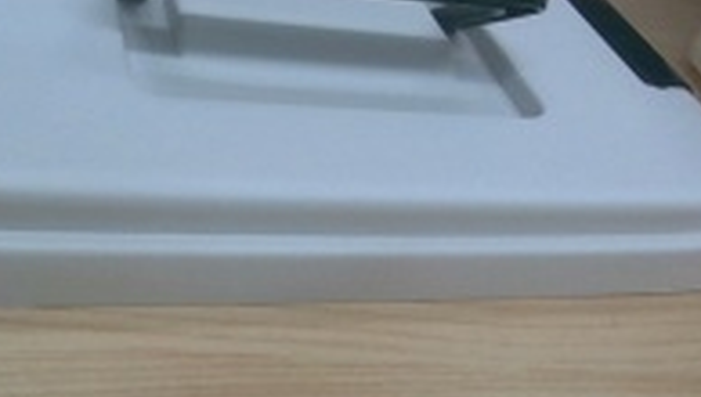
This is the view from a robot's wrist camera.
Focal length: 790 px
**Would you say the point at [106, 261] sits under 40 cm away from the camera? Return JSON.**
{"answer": true}

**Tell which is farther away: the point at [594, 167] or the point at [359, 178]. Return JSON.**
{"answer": "point at [594, 167]"}

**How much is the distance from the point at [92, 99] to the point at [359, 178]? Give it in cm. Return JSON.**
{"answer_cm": 6.1}

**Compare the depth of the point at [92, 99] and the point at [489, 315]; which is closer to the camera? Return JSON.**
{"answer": "point at [92, 99]"}

